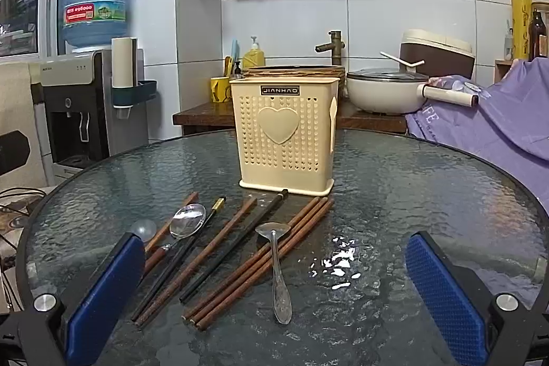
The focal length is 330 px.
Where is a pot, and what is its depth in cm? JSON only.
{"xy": [380, 90], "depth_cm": 93.4}
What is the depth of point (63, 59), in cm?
93.6
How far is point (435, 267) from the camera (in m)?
0.089
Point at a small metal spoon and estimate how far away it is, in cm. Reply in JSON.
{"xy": [272, 231], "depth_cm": 32.7}
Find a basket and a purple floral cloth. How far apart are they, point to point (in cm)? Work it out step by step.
Basket: at (284, 115), depth ≈ 41.9 cm
Purple floral cloth: at (547, 110), depth ≈ 68.5 cm
Gap across the image ≈ 78.1 cm
Depth gap = 68.5 - 41.9 = 26.6 cm
Straight-line distance = √(gap across the image² + depth gap²) = √(78.1² + 26.6²) = 82.5 cm
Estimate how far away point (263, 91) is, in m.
0.420
